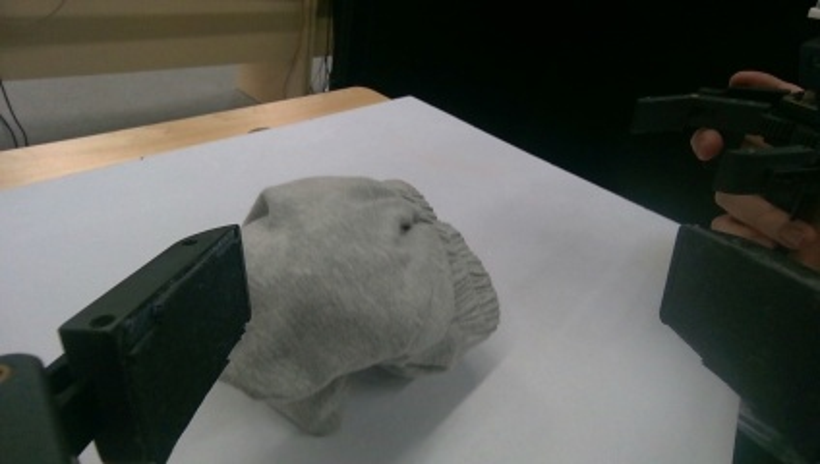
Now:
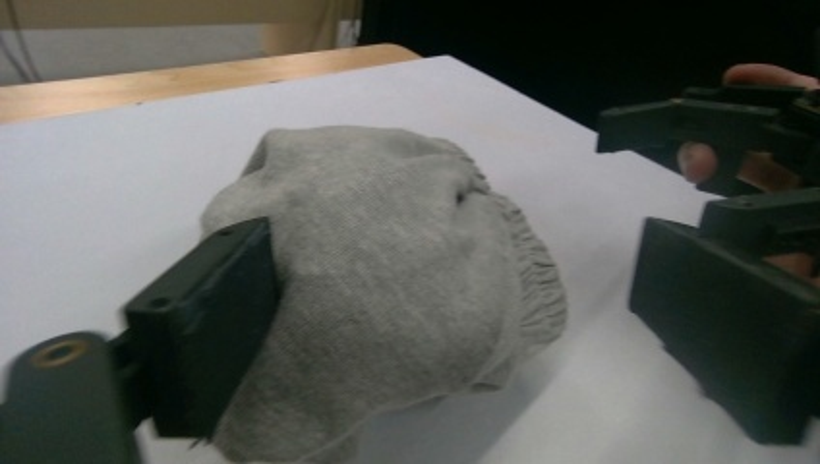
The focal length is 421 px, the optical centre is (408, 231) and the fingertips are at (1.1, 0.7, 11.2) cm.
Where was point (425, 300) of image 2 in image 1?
[376, 292]
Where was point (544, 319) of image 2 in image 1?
[479, 316]
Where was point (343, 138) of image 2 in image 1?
[319, 191]
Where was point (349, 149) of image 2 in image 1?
[324, 200]
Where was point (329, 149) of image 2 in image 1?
[310, 201]
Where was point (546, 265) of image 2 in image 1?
[480, 275]
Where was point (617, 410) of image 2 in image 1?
[551, 388]
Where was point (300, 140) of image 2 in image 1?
[289, 195]
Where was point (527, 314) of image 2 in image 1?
[465, 312]
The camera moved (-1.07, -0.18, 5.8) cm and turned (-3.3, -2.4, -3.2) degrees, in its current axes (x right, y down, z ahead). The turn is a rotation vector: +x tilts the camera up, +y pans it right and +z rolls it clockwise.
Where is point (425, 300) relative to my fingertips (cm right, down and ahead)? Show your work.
Match in image 1: (376, 292)
Lens distortion: small
With the camera's turn undone = (376, 292) rotated by (3.3, 2.4, 3.2) degrees = (391, 266)
Disparity in x = 391 − 425 = -34 px
Pixels from centre = 391 − 408 = -17 px
Depth = (focal length × move right − pixels from centre × move ahead) ÷ disparity = (421 × (-1.07) − (-17) × 5.8) ÷ (-34) = (-450.47 − (-98.6)) ÷ (-34) = -351.87 ÷ (-34) = 10.3 cm
Right of the camera = (x − centre x) × depth ÷ focal length = (425 − 408) × 10.3 ÷ 421 = 0.4 cm
Down from the camera = (y − centre y) × depth ÷ focal length = (300 − 231) × 10.3 ÷ 421 = 1.7 cm
From the fingertips = (right, down, depth) − fingertips = (0.4, 1.7, 10.3) − (1.1, 0.7, 11.2) = (-0.7, 1.0, -0.9) cm
Between the fingers? yes
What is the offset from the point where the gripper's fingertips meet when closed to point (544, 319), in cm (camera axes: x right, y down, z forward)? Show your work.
Match in image 1: (479, 316)
Lens distortion: small
With the camera's turn undone = (479, 316) rotated by (3.3, 2.4, 3.2) degrees = (492, 296)
Disparity in x = 492 − 544 = -52 px
Pixels from centre = 492 − 408 = 84 px
Depth = (focal length × move right − pixels from centre × move ahead) ÷ disparity = (421 × (-1.07) − 84 × 5.8) ÷ (-52) = (-450.47 − 487.2) ÷ (-52) = -937.67 ÷ (-52) = 18.0 cm
Right of the camera = (x − centre x) × depth ÷ focal length = (544 − 408) × 18.0 ÷ 421 = 5.8 cm
Down from the camera = (y − centre y) × depth ÷ focal length = (319 − 231) × 18.0 ÷ 421 = 3.8 cm
From the fingertips = (right, down, depth) − fingertips = (5.8, 3.8, 18.0) − (1.1, 0.7, 11.2) = (4.7, 3.1, 6.8) cm
Between the fingers? no
